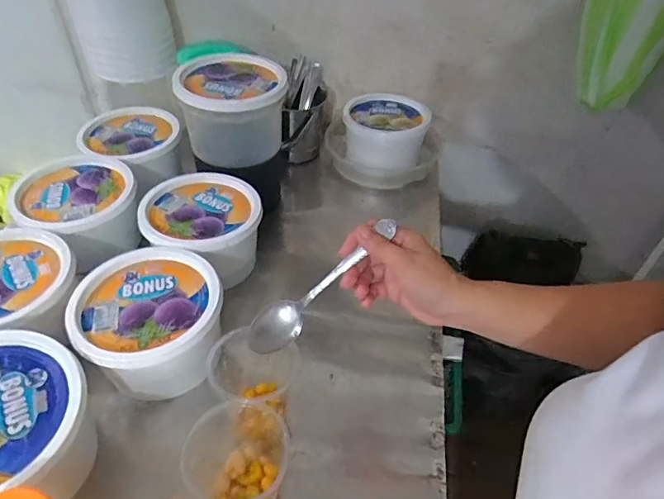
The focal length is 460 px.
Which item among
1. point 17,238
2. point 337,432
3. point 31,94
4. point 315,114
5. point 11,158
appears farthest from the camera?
point 11,158

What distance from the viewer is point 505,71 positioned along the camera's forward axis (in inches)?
40.17

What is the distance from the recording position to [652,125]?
3.566ft

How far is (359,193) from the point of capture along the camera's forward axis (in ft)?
3.106

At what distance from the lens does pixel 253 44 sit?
3.553 feet

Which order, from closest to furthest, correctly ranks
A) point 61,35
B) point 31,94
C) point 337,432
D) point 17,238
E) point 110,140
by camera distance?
point 337,432
point 17,238
point 110,140
point 61,35
point 31,94

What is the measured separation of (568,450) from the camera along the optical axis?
274 millimetres

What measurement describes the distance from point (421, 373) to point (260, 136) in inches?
17.36

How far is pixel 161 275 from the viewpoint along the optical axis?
0.592 metres

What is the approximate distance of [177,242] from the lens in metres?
0.626

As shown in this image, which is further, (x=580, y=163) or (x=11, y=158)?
(x=11, y=158)

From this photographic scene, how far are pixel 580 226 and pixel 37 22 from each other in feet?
5.011

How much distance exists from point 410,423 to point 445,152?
780 millimetres

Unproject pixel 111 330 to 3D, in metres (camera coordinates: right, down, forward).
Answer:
(-0.254, 0.093, 0.532)

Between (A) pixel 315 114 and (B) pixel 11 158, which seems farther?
(B) pixel 11 158

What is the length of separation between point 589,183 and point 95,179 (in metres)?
1.164

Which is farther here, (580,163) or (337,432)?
(580,163)

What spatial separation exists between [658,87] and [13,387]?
1265mm

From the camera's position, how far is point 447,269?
41.4 cm

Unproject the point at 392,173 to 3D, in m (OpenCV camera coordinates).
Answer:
(0.130, -0.164, 0.990)

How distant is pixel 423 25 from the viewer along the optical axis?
963 mm

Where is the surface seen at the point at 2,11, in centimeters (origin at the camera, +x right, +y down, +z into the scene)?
(-81.7, -59.0, 114.3)

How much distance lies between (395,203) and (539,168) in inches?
19.49
